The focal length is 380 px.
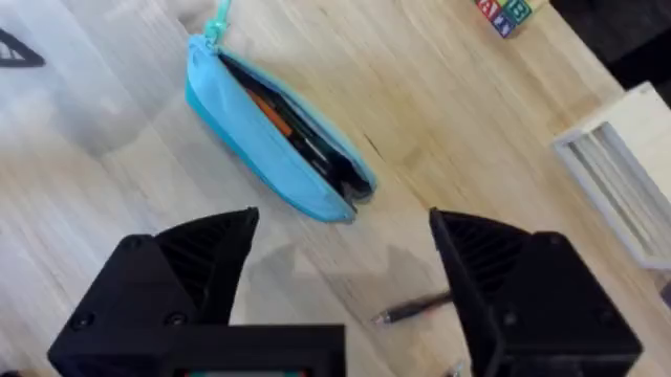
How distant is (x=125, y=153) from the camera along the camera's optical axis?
40.2 centimetres

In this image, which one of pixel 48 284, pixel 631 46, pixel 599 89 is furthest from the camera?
pixel 631 46

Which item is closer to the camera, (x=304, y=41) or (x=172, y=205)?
(x=172, y=205)

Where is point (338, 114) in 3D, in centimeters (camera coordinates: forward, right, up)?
(43.9, -0.3, 7.8)

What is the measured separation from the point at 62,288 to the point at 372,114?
1.195ft

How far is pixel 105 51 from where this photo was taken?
0.419 metres

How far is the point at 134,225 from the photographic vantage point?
39.0cm

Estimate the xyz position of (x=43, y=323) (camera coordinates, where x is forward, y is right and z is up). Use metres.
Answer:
(0.365, -0.282, -0.134)

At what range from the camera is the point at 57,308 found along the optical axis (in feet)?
1.208

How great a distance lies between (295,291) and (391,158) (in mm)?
180

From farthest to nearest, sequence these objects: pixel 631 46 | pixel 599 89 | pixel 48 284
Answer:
pixel 631 46 > pixel 599 89 > pixel 48 284

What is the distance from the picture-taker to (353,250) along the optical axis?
1.356ft

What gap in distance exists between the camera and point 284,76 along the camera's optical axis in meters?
0.440

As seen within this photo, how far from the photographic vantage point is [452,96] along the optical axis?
0.462 m

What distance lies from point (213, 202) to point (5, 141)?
216 millimetres

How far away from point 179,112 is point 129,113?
5.1 centimetres

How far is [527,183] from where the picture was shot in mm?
453

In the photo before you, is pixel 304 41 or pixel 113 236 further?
pixel 304 41

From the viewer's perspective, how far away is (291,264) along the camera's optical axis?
1.321 ft

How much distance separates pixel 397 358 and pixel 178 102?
0.361 meters

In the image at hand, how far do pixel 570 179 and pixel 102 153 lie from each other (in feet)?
1.737

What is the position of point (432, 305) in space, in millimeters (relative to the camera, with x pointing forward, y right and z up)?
(406, 97, -130)

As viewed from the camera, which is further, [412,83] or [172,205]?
[412,83]
